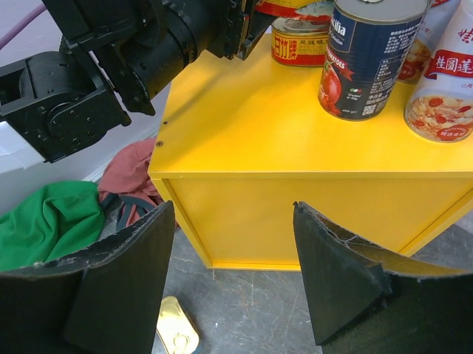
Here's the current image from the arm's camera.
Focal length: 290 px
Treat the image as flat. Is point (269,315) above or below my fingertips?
Below.
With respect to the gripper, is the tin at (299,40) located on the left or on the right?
Right.
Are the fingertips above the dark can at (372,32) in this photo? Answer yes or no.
No.
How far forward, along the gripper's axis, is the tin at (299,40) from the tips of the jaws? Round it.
25 centimetres.
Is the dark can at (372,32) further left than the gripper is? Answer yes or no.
No.
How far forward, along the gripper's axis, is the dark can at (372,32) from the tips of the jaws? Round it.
15 centimetres.
